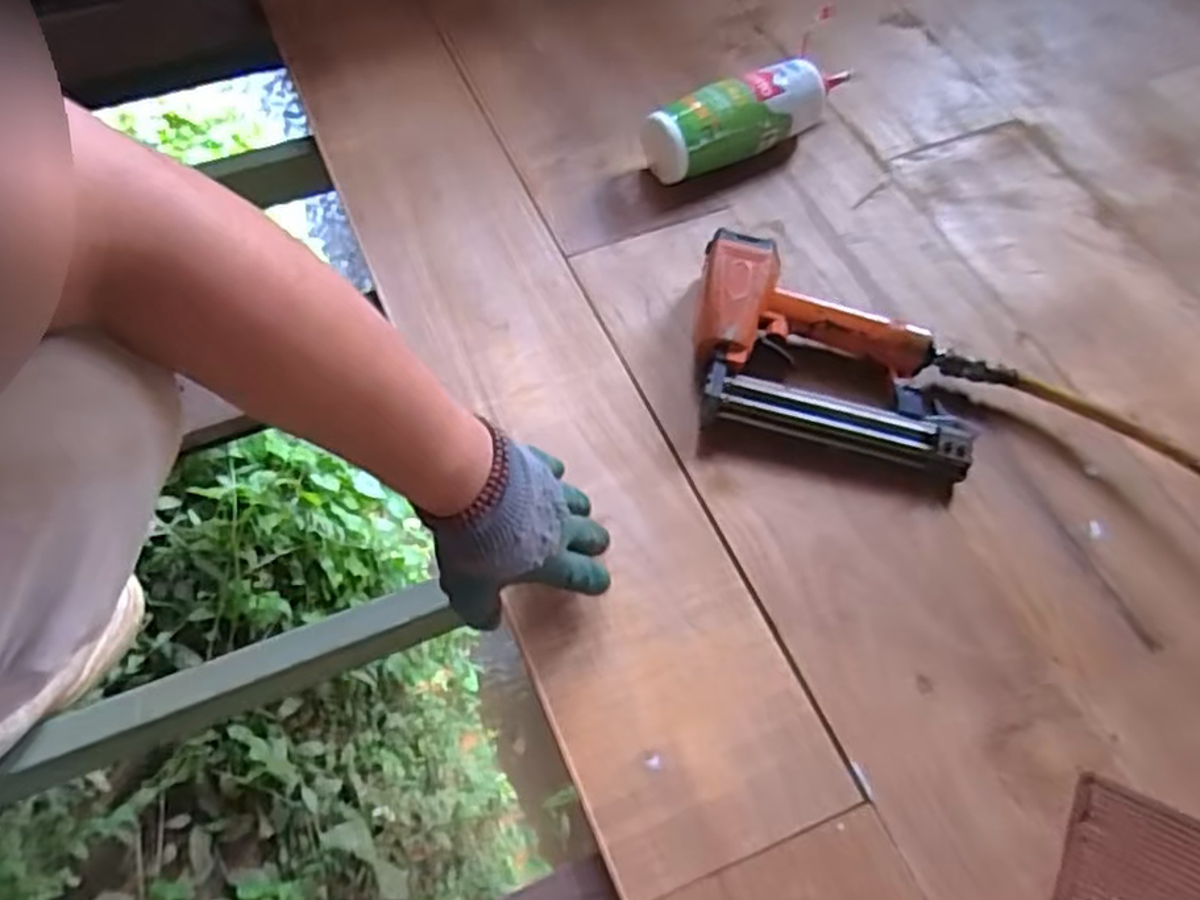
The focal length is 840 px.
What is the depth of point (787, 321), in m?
0.674
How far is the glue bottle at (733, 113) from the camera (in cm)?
84.3
